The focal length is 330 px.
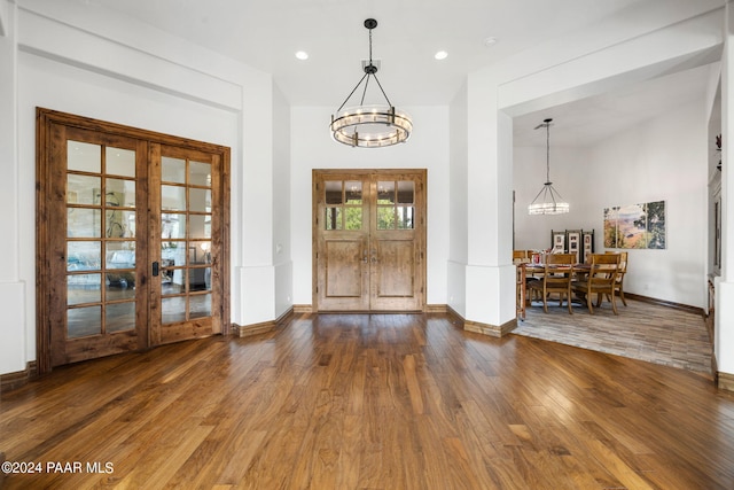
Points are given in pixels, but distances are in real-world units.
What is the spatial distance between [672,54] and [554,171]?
5608 millimetres

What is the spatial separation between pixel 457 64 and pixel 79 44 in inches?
171

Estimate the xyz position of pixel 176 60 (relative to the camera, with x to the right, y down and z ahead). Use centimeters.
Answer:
(-229, -222, 390)

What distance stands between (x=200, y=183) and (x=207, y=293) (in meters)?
1.49

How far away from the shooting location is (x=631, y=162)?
7.18 metres

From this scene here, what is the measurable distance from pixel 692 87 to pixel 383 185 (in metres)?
5.25

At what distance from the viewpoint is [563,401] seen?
265cm

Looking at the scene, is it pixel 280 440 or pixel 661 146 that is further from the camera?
pixel 661 146

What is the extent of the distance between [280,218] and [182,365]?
253cm

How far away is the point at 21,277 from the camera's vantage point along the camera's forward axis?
310cm

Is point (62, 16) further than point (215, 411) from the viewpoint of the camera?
Yes

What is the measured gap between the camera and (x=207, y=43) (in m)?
4.00

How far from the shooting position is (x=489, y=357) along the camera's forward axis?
3.65m

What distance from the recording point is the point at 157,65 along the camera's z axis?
3.80 metres

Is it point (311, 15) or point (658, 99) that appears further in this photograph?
point (658, 99)

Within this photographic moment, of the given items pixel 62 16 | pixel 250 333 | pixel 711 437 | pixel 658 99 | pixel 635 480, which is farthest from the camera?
pixel 658 99

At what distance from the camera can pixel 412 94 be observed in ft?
17.6

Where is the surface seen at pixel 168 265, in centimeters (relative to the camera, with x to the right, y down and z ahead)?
(-252, 26, 412)

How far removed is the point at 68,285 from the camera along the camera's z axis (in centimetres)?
342

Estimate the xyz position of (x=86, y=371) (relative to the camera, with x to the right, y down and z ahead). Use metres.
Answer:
(-2.82, 1.27, 3.27)

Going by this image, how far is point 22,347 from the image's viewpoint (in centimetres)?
296

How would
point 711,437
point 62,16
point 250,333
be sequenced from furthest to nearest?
point 250,333 → point 62,16 → point 711,437

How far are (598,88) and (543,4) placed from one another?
1.20 m
